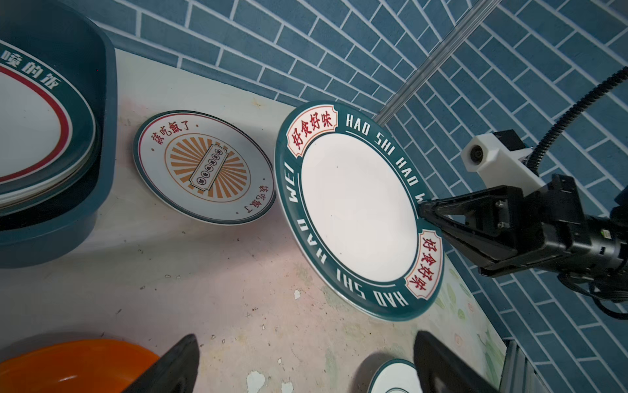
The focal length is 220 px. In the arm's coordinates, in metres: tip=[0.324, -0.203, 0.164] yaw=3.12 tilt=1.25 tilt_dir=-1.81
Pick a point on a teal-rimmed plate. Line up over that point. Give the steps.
Teal-rimmed plate: at (352, 189)
Going straight down, the gripper lands at: (204, 383)
Gap right in the image ≈ 0.048 m
Gap up in the image ≈ 0.115 m
Image right, in the arm's axes = (cos(yaw), sin(yaw)) = (cos(3.12), sin(3.12)) = (-1.000, 0.022)
Image up, in the arm's axes = (-sin(yaw), cos(yaw)) = (-0.022, -1.000)
Move = gap right × image right + gap up × image up = 0.048 × (-1.000, 0.022) + 0.115 × (-0.022, -1.000) = (-0.051, -0.114) m
Target = tip + move = (0.324, -0.203) + (-0.051, -0.114) = (0.273, -0.317) m
Distance to move = √((-0.051)² + (-0.114)²) = 0.125 m
Lined up before the move (within 0.02 m)? 0.125 ≥ 0.02, so no
